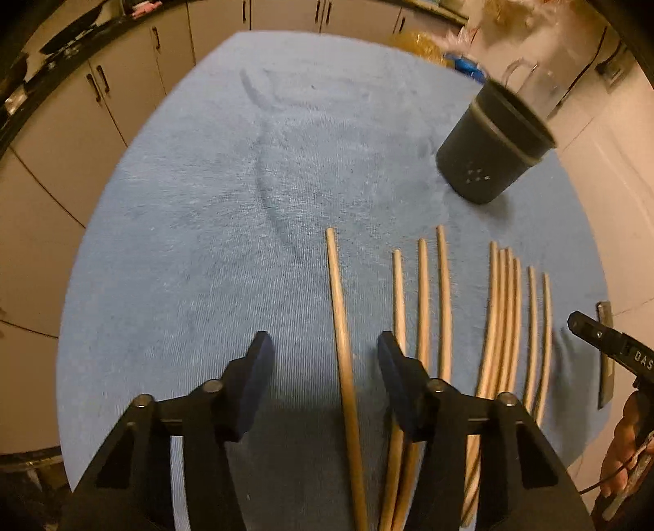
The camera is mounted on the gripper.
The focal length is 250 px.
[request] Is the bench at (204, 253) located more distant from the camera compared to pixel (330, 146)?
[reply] No
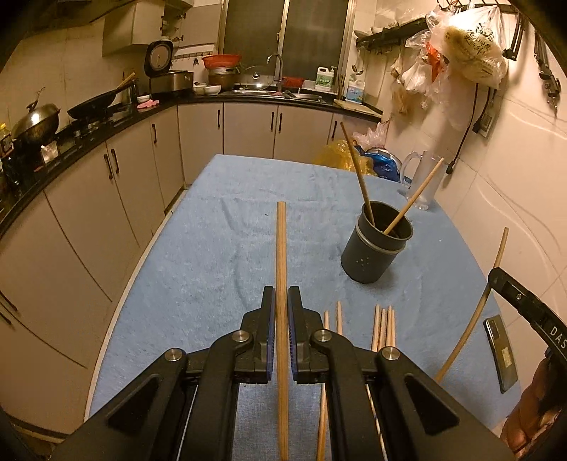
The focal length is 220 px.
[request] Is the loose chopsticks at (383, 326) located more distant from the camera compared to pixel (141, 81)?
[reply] No
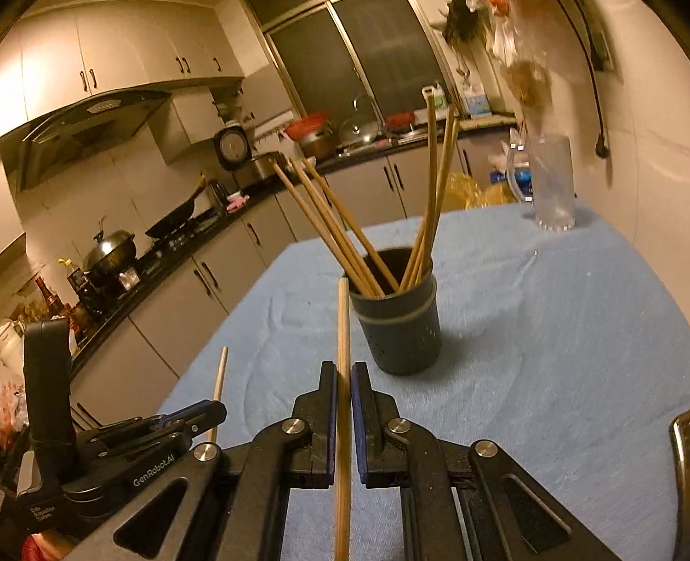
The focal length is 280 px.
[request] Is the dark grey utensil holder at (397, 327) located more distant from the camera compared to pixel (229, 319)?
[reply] No
